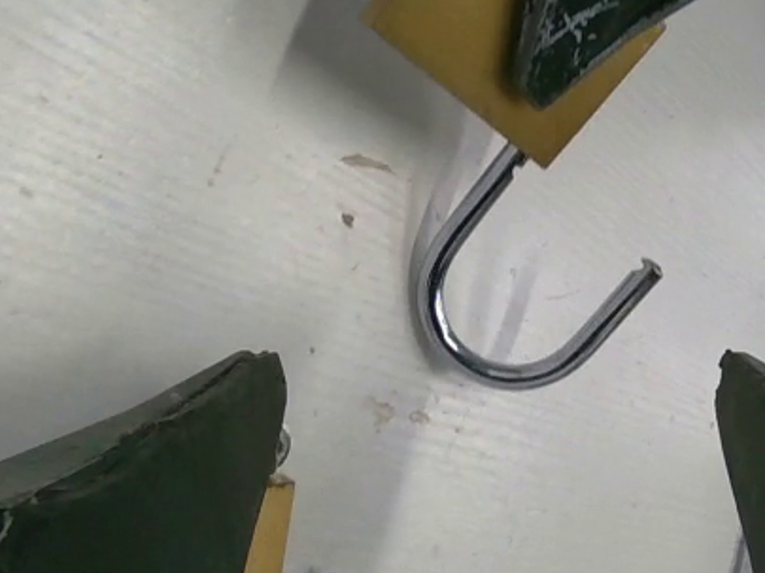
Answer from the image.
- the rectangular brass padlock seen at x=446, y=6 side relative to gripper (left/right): left
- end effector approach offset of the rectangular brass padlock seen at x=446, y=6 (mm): 66
